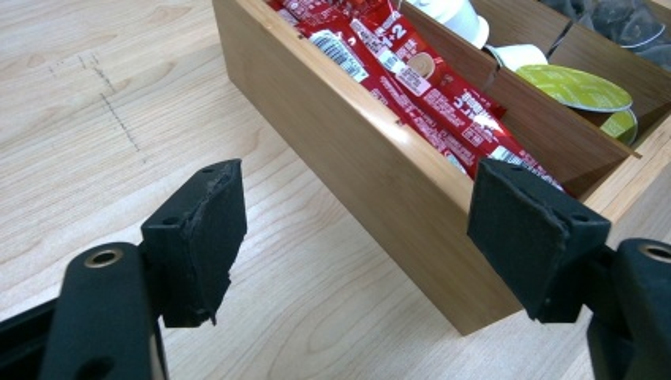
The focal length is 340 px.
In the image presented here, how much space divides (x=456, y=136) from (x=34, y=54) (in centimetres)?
30.5

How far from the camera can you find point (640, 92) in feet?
0.61

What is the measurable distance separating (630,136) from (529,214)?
0.15m

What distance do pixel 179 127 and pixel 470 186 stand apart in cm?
18.6

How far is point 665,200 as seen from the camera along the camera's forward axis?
225mm

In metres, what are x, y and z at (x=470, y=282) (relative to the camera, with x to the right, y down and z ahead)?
(0.055, 0.037, 0.139)

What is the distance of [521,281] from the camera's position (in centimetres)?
8.2

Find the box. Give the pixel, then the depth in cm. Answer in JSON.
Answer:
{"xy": [380, 167], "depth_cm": 14.9}

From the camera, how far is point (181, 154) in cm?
21.3

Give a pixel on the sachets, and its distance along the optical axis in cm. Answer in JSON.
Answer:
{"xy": [420, 87], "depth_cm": 17.1}

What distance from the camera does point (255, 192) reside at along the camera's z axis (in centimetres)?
20.2

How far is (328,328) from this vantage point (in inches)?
6.49

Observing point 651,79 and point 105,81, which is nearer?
point 651,79

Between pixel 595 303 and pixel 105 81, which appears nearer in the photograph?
pixel 595 303

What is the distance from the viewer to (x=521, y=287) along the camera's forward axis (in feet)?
0.27

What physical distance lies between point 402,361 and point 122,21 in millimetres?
328

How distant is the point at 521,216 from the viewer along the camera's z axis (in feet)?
0.27

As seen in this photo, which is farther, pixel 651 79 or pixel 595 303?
pixel 651 79

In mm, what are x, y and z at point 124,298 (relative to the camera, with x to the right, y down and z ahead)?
(-36, 18, 58)
